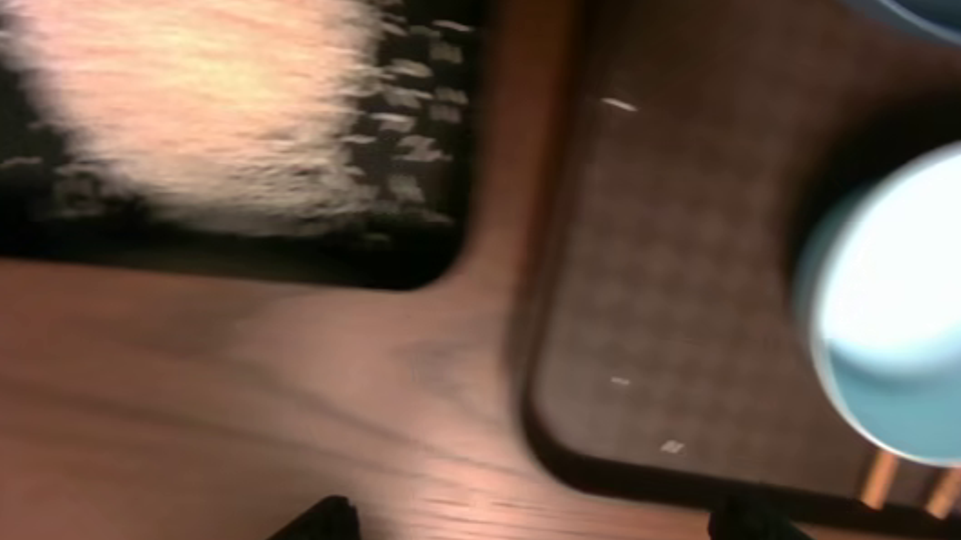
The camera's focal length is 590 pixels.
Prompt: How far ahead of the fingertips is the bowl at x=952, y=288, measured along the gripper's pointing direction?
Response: 17.1 cm

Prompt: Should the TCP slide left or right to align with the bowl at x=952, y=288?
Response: right

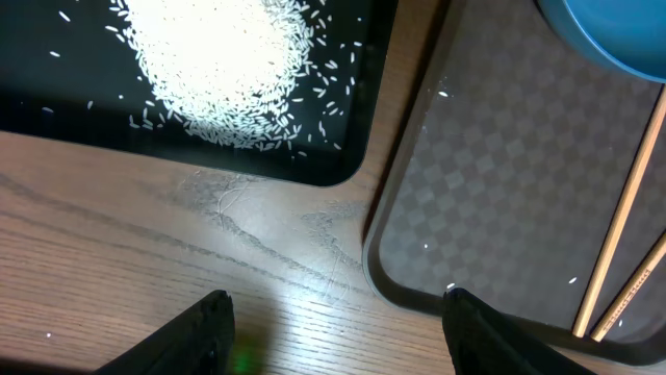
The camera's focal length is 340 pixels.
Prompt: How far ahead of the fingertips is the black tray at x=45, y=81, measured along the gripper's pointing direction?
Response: 15.4 cm

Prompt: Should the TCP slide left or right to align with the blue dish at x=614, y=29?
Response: right

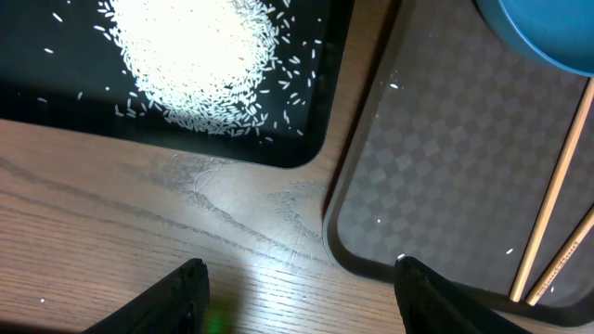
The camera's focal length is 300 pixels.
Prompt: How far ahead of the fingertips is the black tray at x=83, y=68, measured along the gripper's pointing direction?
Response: 15.7 cm

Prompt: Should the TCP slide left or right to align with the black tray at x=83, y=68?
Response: left

